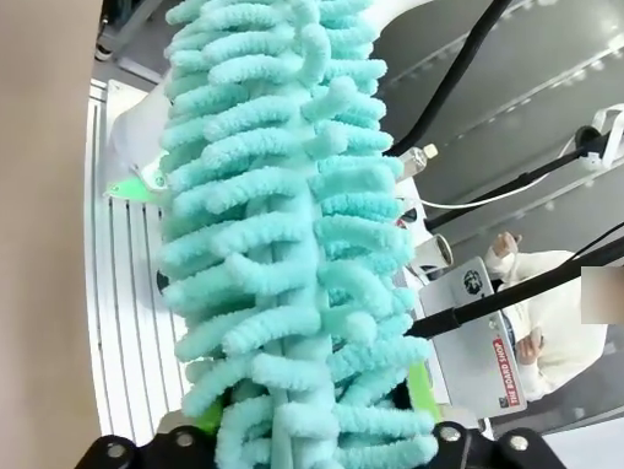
Operator: Check if point (11,152) is closer to camera than point (465,125). Return a boolean.
Robot: True
Operator: From the viewpoint of this shot, is point (410,103) under 4 metres away? Return a boolean.
Robot: True
Operator: Taking depth into account, what's the distance between point (465,125) and point (410,103)? No need to be exact.
Robot: 0.4 metres.
Operator: Point (564,392) vs point (473,381): is the first one nearer the camera? Return a boolean.
Robot: False
Operator: Find the depth of point (14,14). No need to be exact.
Robot: 0.5 metres.
Operator: How far does point (616,344) sit from point (11,152)? No need to be exact.
Robot: 2.2 metres.
Operator: How far is point (616,344) from me, looking through this camera? No need to be exact.
Robot: 1.6 metres.
Operator: dist point (14,14) to point (564,392)? No need to be exact.
Robot: 2.3 metres.
